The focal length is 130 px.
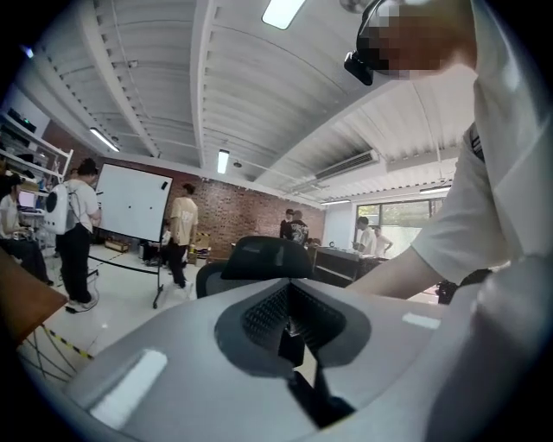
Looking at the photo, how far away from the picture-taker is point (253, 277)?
1.582 feet

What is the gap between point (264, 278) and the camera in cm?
49.4

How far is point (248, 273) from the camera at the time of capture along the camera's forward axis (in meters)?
0.48

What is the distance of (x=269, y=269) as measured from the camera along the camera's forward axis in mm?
508
